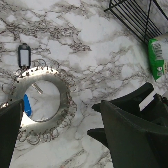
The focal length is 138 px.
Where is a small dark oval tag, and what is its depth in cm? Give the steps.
Pixel: (23, 57)
Opposite edges: (24, 43), (24, 67)
Size in pixels = 67 - 43 = 24 px
Physical size ≈ 4.4 cm
Distance = focal length × physical size / size in pixels = 138 × 4.4 / 24 = 25.3 cm
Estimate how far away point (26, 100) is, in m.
0.261
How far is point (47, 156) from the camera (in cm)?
29.4
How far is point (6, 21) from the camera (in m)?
0.239
